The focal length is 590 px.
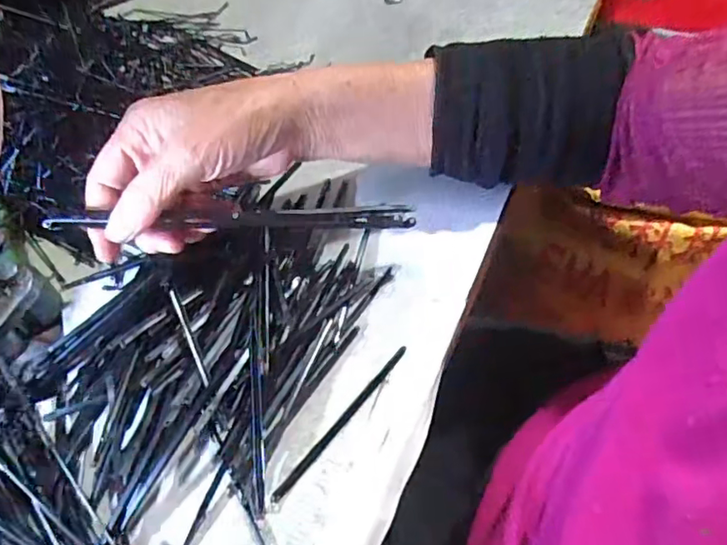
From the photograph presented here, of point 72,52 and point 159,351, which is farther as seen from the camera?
point 72,52

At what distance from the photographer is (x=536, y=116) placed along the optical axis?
1.122 feet

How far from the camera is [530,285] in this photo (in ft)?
2.118

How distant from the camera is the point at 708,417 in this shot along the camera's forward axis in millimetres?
223

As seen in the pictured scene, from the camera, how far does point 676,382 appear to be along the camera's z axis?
247 millimetres

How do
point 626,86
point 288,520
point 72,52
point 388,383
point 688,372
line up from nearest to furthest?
point 688,372 → point 288,520 → point 388,383 → point 626,86 → point 72,52

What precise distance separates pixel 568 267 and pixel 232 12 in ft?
1.352

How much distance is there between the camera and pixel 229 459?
0.931ft

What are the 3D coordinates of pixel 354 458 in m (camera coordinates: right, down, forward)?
(-0.004, 0.089, 0.283)

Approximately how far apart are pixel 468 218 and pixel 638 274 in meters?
0.334

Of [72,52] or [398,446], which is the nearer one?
[398,446]

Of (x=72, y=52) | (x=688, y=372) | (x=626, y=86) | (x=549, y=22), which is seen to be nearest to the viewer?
(x=688, y=372)

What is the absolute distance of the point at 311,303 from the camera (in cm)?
32.3

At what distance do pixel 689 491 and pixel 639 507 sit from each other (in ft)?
0.065

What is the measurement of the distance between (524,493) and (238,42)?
38.1cm

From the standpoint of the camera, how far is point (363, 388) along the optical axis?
0.996ft

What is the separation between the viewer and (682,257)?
1.912ft

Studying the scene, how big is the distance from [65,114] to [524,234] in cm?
44.3

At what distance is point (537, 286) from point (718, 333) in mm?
404

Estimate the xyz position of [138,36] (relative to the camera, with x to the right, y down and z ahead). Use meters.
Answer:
(-0.180, -0.189, 0.464)

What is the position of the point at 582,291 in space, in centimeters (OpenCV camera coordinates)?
(23.1, 2.0, 63.6)

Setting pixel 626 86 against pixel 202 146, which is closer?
pixel 202 146

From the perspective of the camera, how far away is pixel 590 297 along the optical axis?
63.7 centimetres
